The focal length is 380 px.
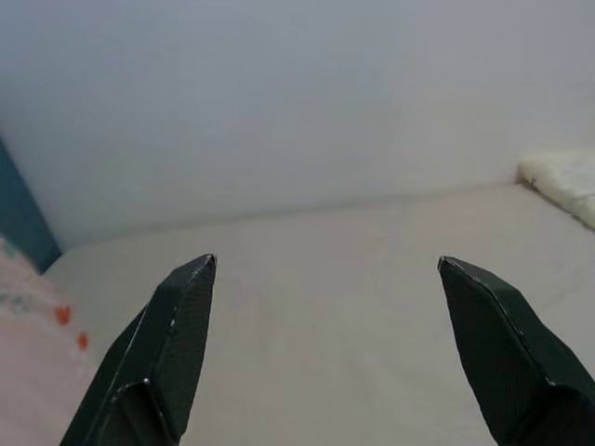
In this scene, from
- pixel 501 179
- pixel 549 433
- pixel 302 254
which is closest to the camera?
pixel 549 433

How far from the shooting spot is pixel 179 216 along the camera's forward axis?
3.226ft

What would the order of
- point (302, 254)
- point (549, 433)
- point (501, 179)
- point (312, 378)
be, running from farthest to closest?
point (501, 179) → point (302, 254) → point (312, 378) → point (549, 433)

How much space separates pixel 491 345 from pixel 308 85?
845 millimetres

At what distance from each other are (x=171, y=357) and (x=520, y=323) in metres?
0.071

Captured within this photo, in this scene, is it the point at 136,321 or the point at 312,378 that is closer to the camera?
the point at 136,321

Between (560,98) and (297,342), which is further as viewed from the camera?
(560,98)

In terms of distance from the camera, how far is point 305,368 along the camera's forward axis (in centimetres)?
55.5

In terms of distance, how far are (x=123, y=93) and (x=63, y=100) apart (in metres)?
0.136

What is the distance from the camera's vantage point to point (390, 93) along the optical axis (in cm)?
87.7

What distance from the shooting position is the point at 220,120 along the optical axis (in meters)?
0.877

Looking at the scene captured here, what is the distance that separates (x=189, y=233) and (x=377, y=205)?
476mm

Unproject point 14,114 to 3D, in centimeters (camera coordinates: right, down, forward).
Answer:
(-63.3, -23.3, 85.2)

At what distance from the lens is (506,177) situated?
1.008 meters

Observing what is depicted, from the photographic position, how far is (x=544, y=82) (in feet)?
2.925

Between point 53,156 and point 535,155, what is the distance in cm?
120.5

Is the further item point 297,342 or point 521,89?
point 521,89

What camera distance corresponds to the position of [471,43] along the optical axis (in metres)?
0.842

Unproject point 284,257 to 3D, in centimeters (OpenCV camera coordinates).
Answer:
(-2.1, 8.6, 80.5)

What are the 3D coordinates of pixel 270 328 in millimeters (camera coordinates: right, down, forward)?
(-41, 185, 630)

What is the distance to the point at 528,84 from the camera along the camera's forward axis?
891 millimetres

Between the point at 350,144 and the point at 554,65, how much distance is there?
507 mm

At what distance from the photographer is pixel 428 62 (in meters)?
0.853
